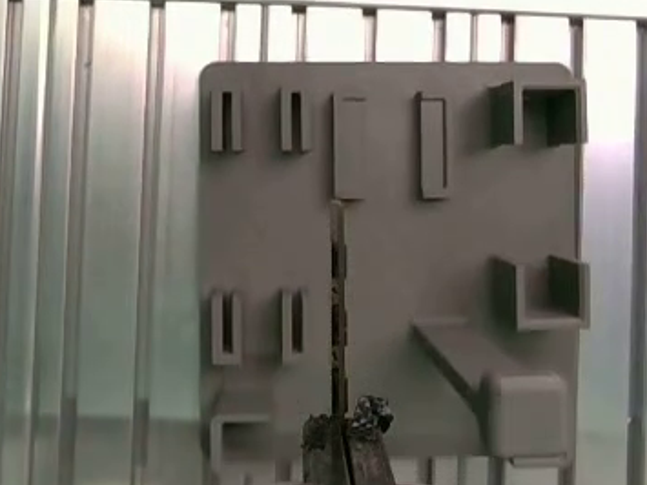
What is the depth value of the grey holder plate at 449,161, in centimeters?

38.7 centimeters.

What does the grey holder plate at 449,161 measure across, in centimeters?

20.0 centimeters.

